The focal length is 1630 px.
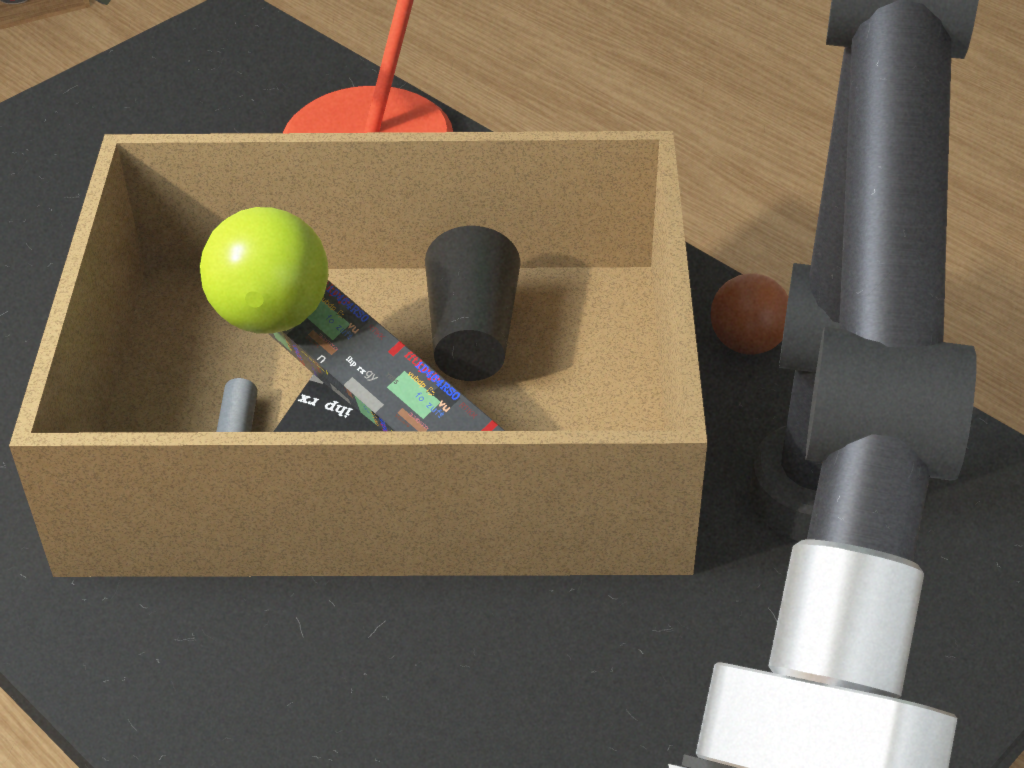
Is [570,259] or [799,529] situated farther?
[570,259]

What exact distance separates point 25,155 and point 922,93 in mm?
825

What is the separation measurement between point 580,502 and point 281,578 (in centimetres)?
19.8

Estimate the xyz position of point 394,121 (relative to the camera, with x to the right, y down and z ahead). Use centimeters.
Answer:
(-9.6, -21.4, 132.6)

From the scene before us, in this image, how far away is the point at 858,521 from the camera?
2.321ft

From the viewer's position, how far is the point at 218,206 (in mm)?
1178

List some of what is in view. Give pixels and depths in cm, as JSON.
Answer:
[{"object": "ball", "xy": [750, 313], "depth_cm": 111.3}]

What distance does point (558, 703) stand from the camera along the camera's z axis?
0.947 meters

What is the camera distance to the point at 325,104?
134.4 centimetres

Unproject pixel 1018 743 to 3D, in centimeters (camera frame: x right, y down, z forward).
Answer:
(28.9, 20.5, 92.9)

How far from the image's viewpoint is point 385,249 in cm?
120.6

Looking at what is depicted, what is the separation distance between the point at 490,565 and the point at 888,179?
0.383 meters

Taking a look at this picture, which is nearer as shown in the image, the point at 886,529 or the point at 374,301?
the point at 886,529

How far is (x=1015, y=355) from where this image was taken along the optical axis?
2232 millimetres

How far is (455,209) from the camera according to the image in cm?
117.9

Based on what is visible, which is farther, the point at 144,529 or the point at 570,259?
the point at 570,259

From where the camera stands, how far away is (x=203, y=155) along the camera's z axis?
1.146m

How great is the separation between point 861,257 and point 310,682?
424mm
